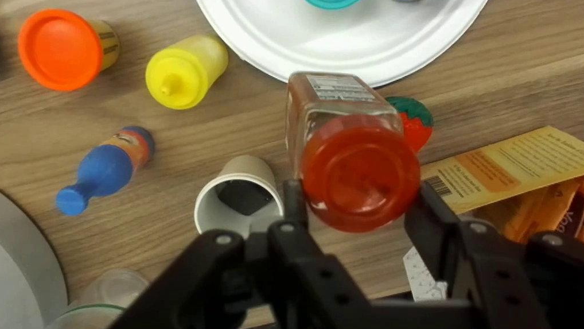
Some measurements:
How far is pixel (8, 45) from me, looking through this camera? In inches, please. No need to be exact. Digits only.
12
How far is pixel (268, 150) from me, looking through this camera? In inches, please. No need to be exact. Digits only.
13
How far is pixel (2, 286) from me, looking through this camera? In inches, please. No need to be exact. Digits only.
12
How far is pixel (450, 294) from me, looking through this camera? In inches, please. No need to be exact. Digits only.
5
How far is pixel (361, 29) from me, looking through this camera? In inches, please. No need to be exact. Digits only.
12
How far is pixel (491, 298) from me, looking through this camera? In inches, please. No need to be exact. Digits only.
4
